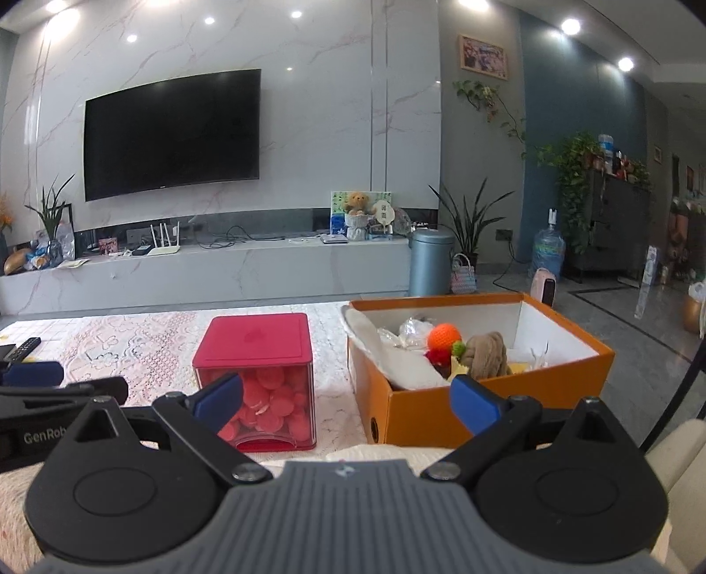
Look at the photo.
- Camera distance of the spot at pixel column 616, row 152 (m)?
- ~2.090 m
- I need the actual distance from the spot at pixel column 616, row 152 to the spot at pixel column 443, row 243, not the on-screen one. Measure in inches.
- ~89.2 in
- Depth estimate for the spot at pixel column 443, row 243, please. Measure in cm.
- ~171.9 cm
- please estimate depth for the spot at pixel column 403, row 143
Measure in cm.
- ~193.2 cm
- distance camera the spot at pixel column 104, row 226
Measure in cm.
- ~170.6 cm
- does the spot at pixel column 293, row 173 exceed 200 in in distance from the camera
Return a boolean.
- false
